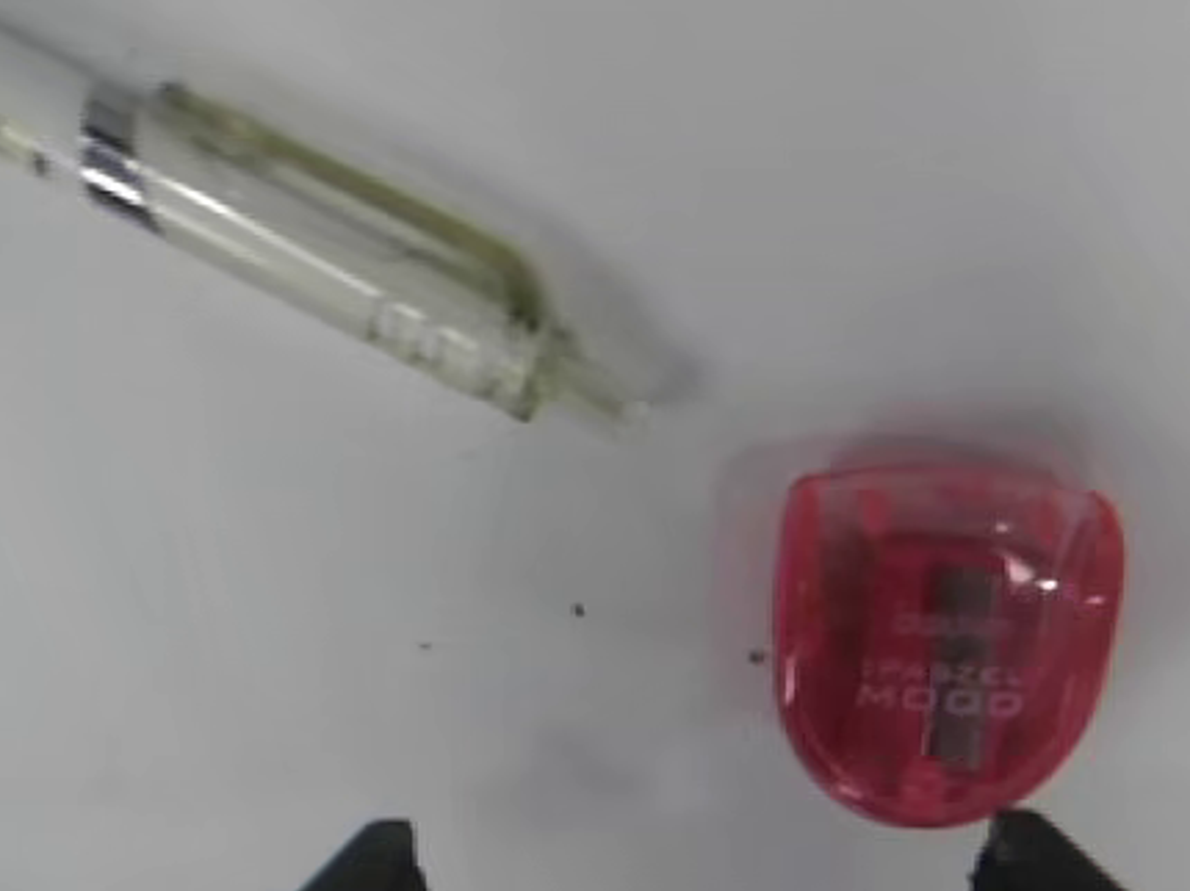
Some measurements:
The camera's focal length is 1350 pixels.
In reality, the red pencil sharpener is 4 cm wide.
The red pencil sharpener lies at roughly 15 cm from the camera.
